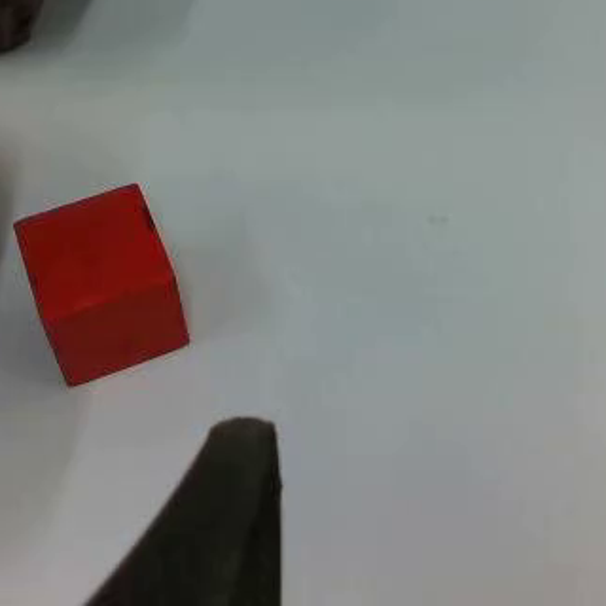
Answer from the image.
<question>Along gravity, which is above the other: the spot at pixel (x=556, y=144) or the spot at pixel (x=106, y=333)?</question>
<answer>It's the spot at pixel (x=106, y=333).</answer>
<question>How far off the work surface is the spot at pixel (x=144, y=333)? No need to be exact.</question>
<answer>Its height is 20mm.</answer>
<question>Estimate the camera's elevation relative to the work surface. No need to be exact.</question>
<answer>The camera is at 382mm.</answer>
